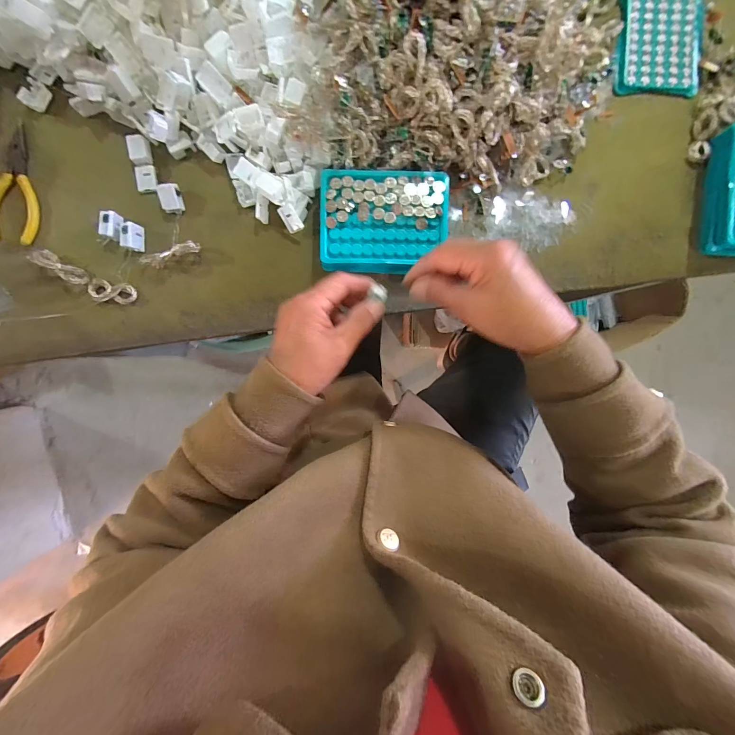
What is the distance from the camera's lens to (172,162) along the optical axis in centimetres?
35.5

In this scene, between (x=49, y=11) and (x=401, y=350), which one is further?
(x=401, y=350)

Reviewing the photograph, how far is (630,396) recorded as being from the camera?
0.766 ft

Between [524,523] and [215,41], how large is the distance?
1.552ft

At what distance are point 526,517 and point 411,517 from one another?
0.243ft

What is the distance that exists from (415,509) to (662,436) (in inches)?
7.72

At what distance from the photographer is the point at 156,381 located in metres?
1.04

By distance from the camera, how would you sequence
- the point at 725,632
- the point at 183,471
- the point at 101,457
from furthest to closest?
the point at 101,457 → the point at 183,471 → the point at 725,632

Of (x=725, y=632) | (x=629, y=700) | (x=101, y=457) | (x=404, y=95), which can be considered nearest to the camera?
(x=629, y=700)

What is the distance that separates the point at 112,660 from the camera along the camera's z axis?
0.14 meters

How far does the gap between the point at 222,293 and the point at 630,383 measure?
384 millimetres

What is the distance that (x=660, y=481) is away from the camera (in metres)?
0.24

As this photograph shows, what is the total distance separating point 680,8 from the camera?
1.166 feet

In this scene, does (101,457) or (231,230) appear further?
(101,457)

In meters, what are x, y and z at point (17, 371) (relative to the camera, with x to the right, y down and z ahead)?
(-1.064, 0.012, 0.988)

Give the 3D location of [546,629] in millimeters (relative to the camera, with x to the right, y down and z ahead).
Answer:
(93, 136, 169)

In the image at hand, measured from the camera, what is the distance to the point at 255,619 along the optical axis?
0.573ft

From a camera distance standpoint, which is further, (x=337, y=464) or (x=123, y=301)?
(x=123, y=301)

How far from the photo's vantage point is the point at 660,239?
379mm

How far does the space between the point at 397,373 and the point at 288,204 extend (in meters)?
0.79

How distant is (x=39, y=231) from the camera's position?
346 mm

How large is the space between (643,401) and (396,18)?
1.275ft

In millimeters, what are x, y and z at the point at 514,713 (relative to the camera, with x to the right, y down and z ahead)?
(53, 126, 118)
